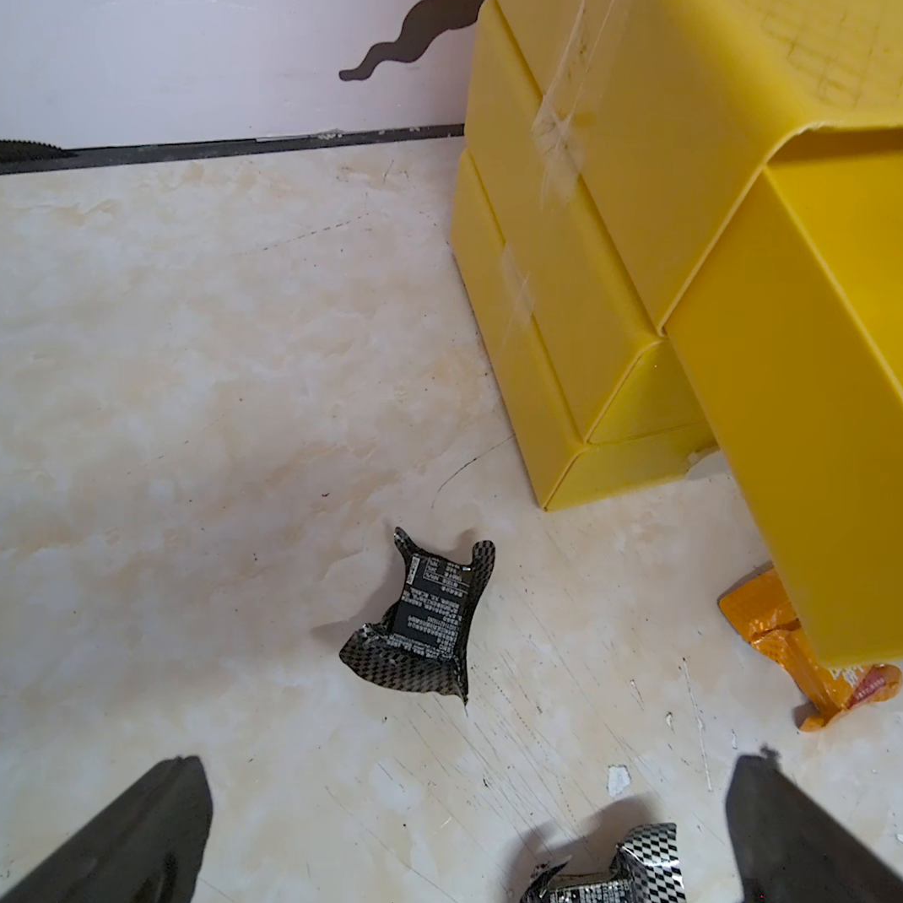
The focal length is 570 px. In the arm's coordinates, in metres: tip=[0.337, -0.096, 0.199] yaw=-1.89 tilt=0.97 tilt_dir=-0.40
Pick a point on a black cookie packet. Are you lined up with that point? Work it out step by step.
Black cookie packet: pixel (406, 652)
Where the gripper would land if lowered straight down: (407, 797)
Error right in the picture ≈ -0.003 m
Error up in the picture ≈ 0.057 m
Picture right, in the arm's axes = (cos(yaw), sin(yaw)) = (cos(-1.89), sin(-1.89)) = (-0.314, -0.949)
Picture up, in the arm's axes = (-sin(yaw), cos(yaw)) = (0.949, -0.314)
Move = error right · picture right + error up · picture up = -0.003 · (-0.314, -0.949) + 0.057 · (0.949, -0.314) = (0.055, -0.015) m
Goal = tip + move = (0.337, -0.096) + (0.055, -0.015) = (0.392, -0.111) m
Length of the move = √(0.055² + (-0.015)²) = 0.057 m
Lined up (within 0.02 m)? 0.057 ≥ 0.02, so no
